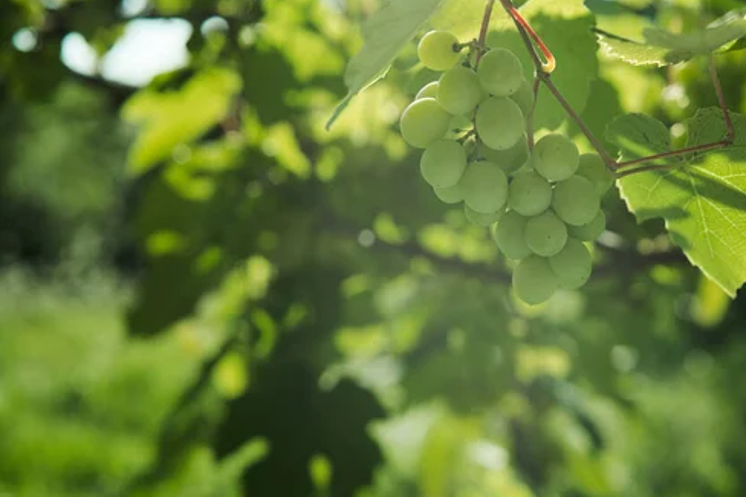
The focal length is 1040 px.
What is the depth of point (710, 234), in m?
0.421
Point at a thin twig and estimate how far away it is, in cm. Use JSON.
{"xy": [541, 66], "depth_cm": 38.9}
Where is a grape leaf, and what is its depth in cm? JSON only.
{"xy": [722, 194], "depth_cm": 41.5}
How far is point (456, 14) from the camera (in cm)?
40.9
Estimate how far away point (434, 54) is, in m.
0.385
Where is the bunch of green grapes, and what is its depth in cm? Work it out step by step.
Pixel: (505, 165)
Endpoints: (422, 40), (584, 282)
Apparent span = √((584 - 422)² + (282 - 40)²) = 291 px
True span ≈ 10.8 cm
Depth = focal length · true span / apparent span = 1040 · 10.8 / 291 = 38.6 cm
